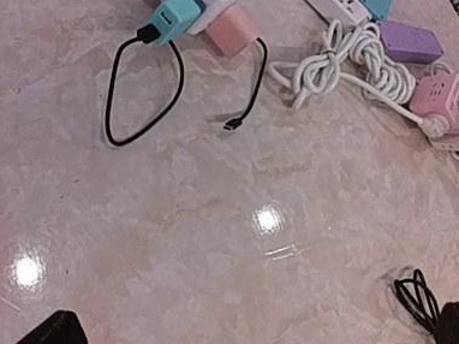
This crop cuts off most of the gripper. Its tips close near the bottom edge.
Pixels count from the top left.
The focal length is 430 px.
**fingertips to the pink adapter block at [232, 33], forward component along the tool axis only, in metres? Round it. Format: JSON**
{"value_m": 0.35}

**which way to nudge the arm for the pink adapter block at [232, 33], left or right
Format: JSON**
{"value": "left"}

